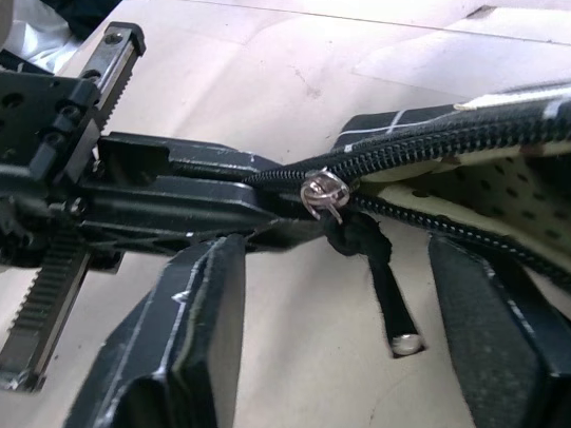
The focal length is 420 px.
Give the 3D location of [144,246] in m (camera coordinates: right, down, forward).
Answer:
(-0.041, 0.009, 0.120)

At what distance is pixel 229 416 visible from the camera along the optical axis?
74mm

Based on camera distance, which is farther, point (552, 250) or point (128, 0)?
point (128, 0)

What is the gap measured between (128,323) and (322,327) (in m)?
0.10

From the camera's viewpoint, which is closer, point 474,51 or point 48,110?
point 48,110

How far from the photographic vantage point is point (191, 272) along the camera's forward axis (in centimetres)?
7.3

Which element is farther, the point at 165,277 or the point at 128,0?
the point at 128,0

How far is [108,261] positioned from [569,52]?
7.85 inches

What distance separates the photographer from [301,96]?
23.9 cm

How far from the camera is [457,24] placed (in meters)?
0.21

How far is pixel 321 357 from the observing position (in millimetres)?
147

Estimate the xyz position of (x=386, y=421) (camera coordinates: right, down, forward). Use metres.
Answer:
(0.031, 0.064, 0.128)

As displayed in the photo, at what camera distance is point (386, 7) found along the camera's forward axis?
0.24 metres

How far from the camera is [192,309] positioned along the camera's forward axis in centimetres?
6.5

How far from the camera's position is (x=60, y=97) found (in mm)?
113

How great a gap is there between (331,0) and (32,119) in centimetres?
22.3

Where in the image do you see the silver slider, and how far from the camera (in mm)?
(322,192), 91 mm

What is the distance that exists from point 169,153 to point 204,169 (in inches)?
0.53
